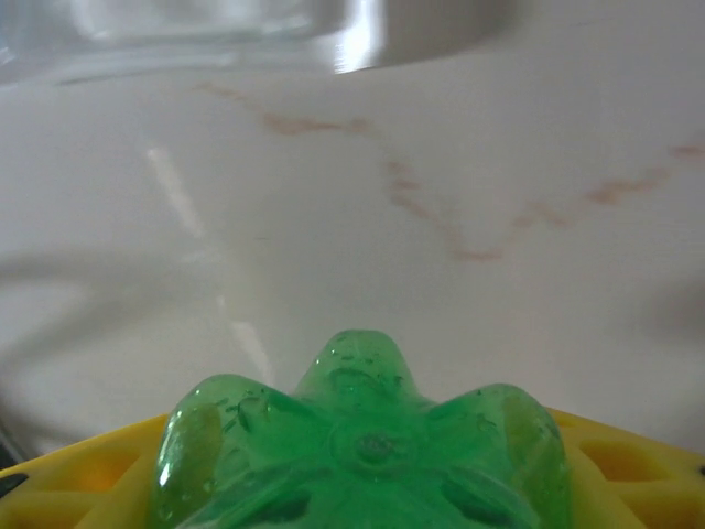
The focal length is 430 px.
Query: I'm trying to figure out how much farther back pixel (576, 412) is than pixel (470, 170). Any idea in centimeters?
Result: 2.5
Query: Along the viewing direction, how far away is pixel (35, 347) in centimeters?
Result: 12.5
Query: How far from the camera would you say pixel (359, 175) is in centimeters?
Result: 11.3
